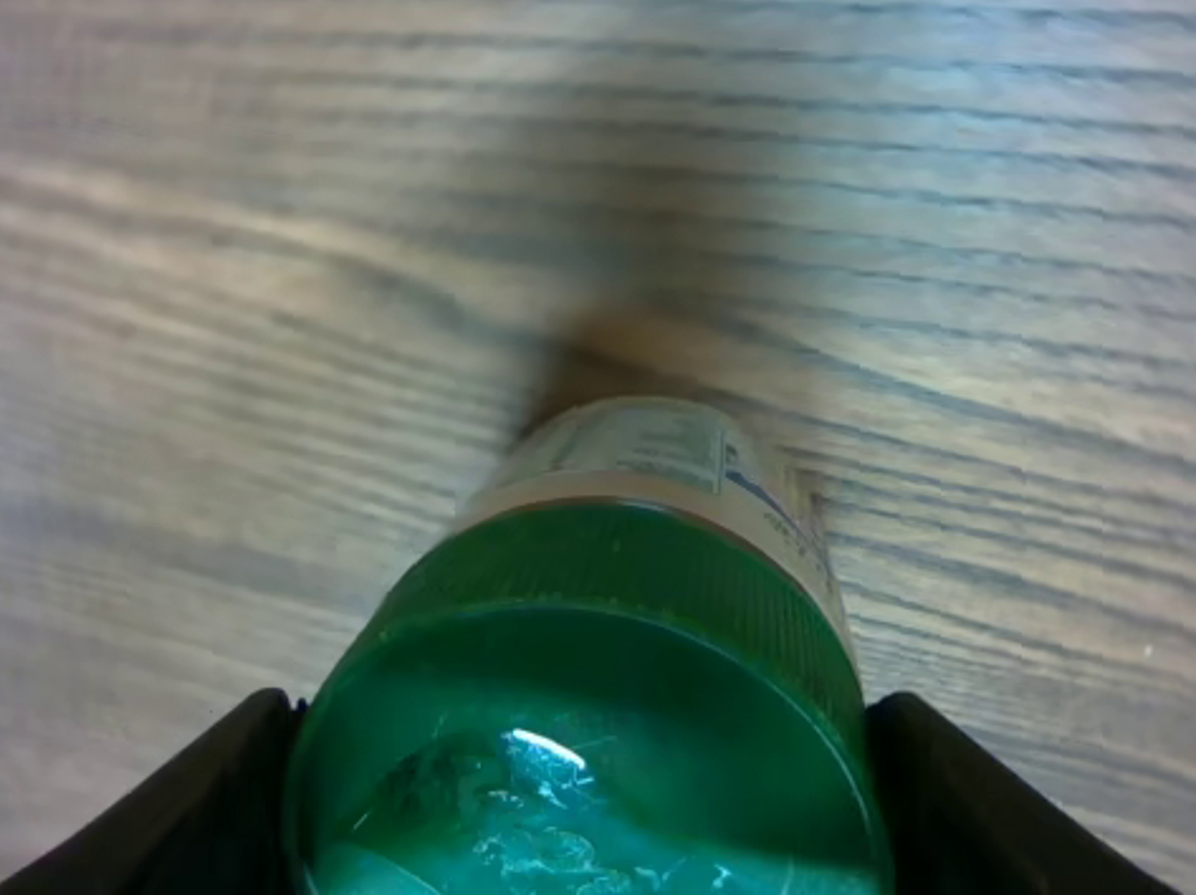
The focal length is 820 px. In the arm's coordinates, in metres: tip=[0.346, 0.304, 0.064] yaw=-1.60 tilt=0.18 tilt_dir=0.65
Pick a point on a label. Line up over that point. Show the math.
Label: at (643, 453)
Spot straight below the gripper: (607, 737)
Offset right in the picture ≈ 0.001 m
Offset up in the picture ≈ 0.025 m
Picture right, in the arm's axes = (cos(yaw), sin(yaw)) = (cos(-1.60), sin(-1.60)) = (-0.029, -1.000)
Picture up, in the arm's axes = (-sin(yaw), cos(yaw)) = (1.000, -0.029)
Move = offset right · picture right + offset up · picture up = 0.001 · (-0.029, -1.000) + 0.025 · (1.000, -0.029) = (0.025, -0.002) m
Target = tip + move = (0.346, 0.304) + (0.025, -0.002) = (0.371, 0.302) m
Length of the move = √(0.025² + (-0.002)²) = 0.025 m
Lined up to begin with (within 0.02 m)? 0.025 ≥ 0.02, so no
